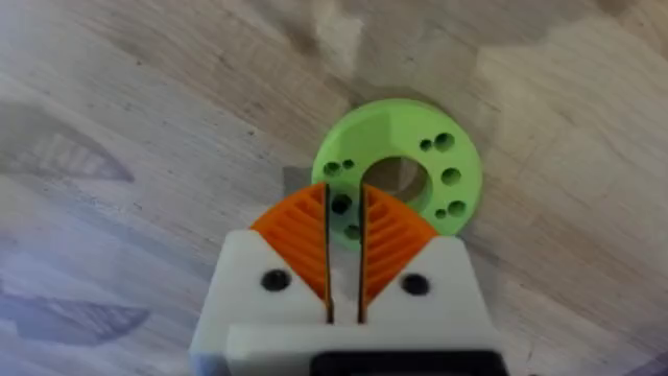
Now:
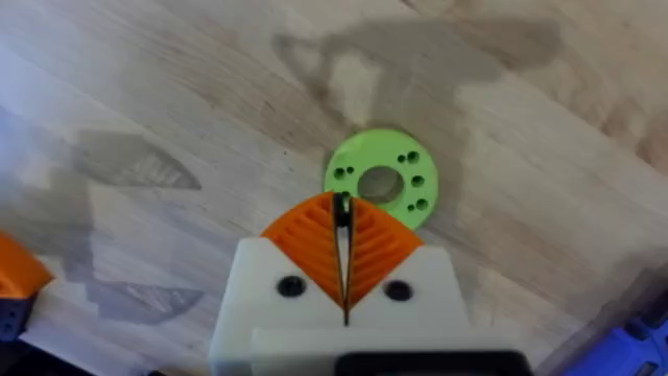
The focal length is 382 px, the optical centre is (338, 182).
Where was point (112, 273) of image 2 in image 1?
[27, 287]
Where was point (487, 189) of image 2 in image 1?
[545, 189]
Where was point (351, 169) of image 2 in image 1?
[349, 163]
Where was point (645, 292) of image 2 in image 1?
out of view
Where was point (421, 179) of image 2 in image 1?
[455, 172]
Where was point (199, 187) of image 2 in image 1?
[131, 178]
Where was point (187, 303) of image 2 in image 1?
[129, 323]
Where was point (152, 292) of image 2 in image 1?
[85, 311]
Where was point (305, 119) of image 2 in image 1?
[280, 83]
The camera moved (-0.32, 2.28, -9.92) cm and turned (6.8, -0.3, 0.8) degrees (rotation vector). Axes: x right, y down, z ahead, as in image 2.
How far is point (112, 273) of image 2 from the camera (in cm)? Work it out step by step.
Match in image 1: (27, 287)
Lens distortion: small
Corrected for the turn = (27, 287) rotated by (-6.8, 0.3, -0.8) degrees = (19, 342)
Shift in x = 19 - 112 = -93 px
Pixels from centre = 19 - 338 = -319 px
Depth = (focal length * move right - pixels from centre * move ahead) / shift = (382 * (-0.32) - (-319) * (-9.92)) / (-93) = (-122.24 - 3164.48) / (-93) = -3286.72 / (-93) = 35.3 cm
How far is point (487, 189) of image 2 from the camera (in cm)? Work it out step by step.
Match in image 1: (545, 189)
Lens distortion: small
Corrected for the turn = (545, 189) rotated by (-6.8, 0.3, -0.8) degrees = (550, 232)
Shift in x = 550 - 487 = 63 px
Pixels from centre = 550 - 338 = 212 px
Depth = (focal length * move right - pixels from centre * move ahead) / shift = (382 * (-0.32) - 212 * (-9.92)) / 63 = (-122.24 - (-2103.04)) / 63 = 1980.8 / 63 = 31.4 cm
